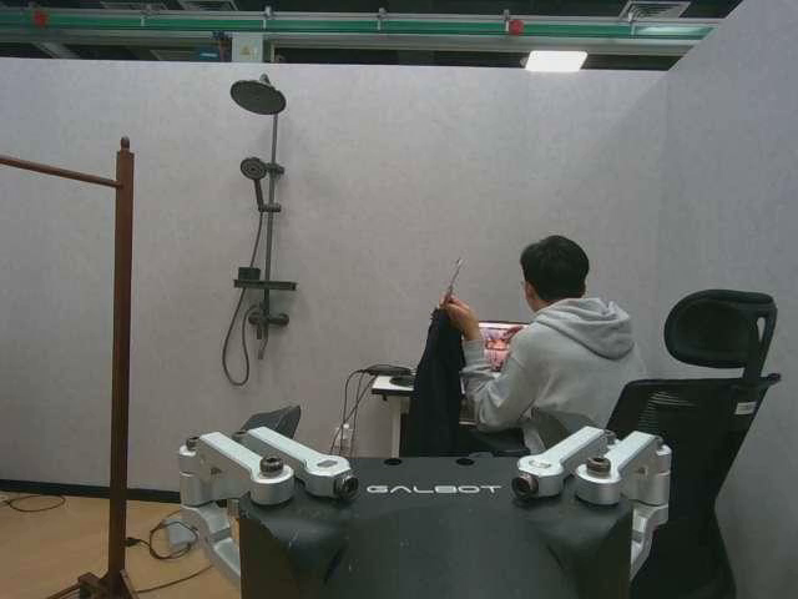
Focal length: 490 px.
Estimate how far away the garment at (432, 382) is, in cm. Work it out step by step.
Real size ~ 14.2 cm
Edges: (414, 382), (461, 383)
Apparent size = sqrt((461 - 414)**2 + (383 - 382)**2) = 47 px
Depth = focal length * real size / apparent size = 490 * 14.2 / 47 = 148.0 cm
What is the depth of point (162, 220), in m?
2.434
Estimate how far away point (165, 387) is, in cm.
245.0
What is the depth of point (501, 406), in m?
1.334
